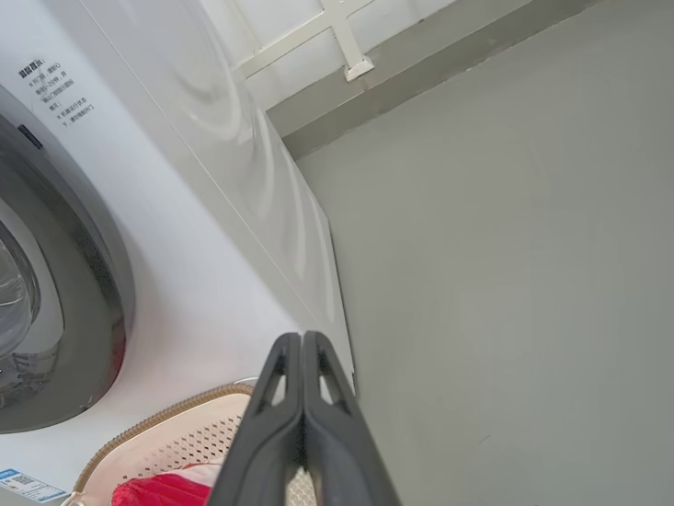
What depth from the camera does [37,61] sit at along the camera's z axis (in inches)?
10.62

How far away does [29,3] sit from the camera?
0.253 m

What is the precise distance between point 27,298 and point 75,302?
8.6cm

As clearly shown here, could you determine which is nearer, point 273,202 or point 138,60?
point 138,60

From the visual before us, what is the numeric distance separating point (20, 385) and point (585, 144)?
783 mm

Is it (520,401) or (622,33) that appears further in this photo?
(622,33)

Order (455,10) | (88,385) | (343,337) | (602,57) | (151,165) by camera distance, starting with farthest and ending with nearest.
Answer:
(455,10) → (602,57) → (343,337) → (88,385) → (151,165)

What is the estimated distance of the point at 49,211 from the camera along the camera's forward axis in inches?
11.94

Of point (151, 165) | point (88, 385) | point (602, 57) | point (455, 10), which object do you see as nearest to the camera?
point (151, 165)

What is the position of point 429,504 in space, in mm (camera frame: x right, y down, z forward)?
(88, 239, 430)

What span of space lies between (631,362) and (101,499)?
1.911ft

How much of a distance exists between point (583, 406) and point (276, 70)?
928mm

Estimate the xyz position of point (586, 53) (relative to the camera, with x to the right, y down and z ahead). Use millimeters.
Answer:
(436, -350, 851)

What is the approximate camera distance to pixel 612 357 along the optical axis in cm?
45.4

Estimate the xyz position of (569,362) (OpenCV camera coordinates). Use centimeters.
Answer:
(22.9, 11.0, 46.9)

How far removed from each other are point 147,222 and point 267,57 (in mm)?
777

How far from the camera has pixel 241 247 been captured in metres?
0.389

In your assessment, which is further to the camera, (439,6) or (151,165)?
(439,6)

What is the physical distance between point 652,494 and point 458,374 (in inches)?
7.63

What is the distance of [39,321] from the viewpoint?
39.6 centimetres

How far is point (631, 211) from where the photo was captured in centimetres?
56.4

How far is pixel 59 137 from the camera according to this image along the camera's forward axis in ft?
0.989

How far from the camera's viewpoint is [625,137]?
655 millimetres
